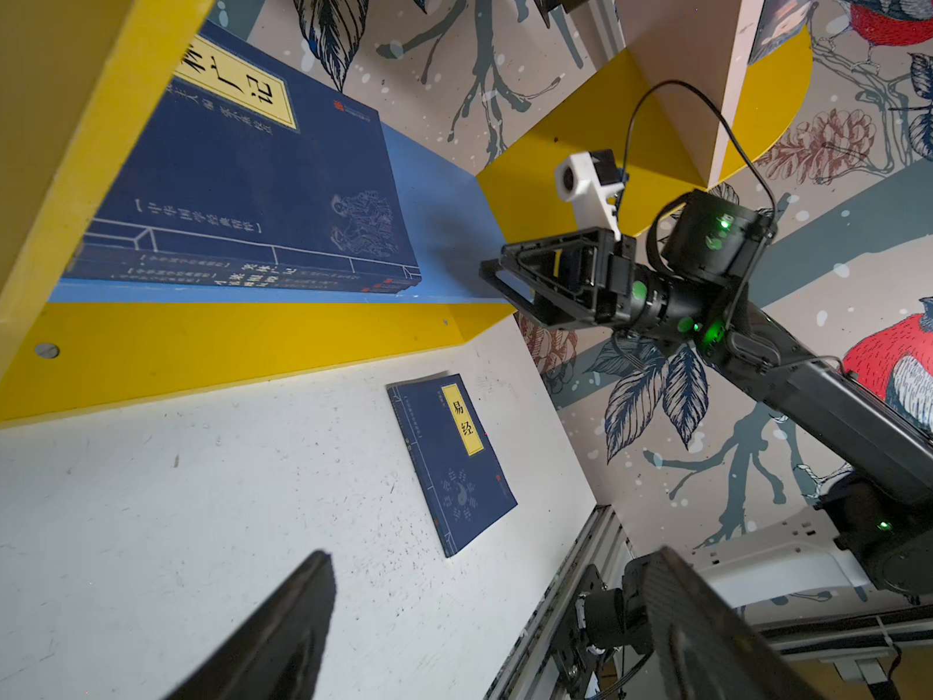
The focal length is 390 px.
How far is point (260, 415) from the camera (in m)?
0.328
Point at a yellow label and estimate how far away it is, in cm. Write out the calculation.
Location: (466, 429)
Edge pixels: (449, 385), (476, 453)
Span in the image = √((476 − 449)² + (453 − 385)²) = 73 px
Physical span ≈ 9.3 cm
Depth = focal length × physical span ÷ span in the image = 390 × 9.3 ÷ 73 = 49.7 cm
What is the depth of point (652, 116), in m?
0.485
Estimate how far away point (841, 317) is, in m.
0.647
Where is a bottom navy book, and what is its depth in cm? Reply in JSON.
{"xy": [466, 492], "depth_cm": 47.5}
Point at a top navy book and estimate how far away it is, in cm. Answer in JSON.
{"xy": [253, 195], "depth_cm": 19.7}
